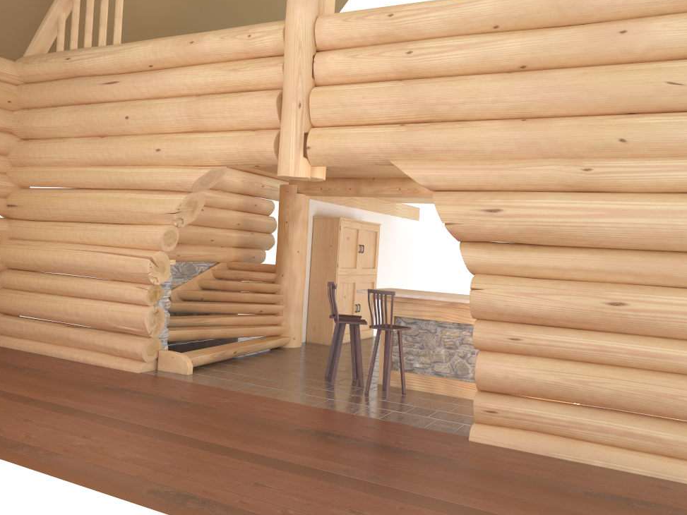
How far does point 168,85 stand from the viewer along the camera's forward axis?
826 cm

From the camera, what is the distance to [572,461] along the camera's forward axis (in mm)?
5655

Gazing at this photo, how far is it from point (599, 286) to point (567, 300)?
0.31m

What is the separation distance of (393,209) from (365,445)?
10044mm

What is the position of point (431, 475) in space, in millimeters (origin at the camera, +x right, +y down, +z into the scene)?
(708, 1767, 5068)

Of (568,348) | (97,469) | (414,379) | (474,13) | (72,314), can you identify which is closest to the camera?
(97,469)

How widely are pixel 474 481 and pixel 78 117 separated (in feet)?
23.9

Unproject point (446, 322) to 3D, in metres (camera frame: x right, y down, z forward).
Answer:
(1.34, 0.84, 8.13)

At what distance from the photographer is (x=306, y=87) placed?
7198 millimetres

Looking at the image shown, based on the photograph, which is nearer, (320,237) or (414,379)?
(414,379)

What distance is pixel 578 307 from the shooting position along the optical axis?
573cm

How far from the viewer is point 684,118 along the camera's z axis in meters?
5.43

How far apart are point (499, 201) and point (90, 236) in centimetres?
588

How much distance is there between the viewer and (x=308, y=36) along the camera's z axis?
719 centimetres

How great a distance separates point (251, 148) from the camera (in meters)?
7.53

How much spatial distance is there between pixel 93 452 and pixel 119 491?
2.94 feet

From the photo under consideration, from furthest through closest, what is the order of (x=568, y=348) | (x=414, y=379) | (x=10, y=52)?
(x=10, y=52)
(x=414, y=379)
(x=568, y=348)

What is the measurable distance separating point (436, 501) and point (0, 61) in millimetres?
8993

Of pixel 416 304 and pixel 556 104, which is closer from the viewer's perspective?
pixel 556 104

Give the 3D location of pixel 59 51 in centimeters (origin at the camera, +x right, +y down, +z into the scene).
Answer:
(-430, -313, 949)

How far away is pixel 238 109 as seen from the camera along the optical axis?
7638 mm

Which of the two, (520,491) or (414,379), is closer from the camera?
(520,491)

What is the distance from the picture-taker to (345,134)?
6952 millimetres
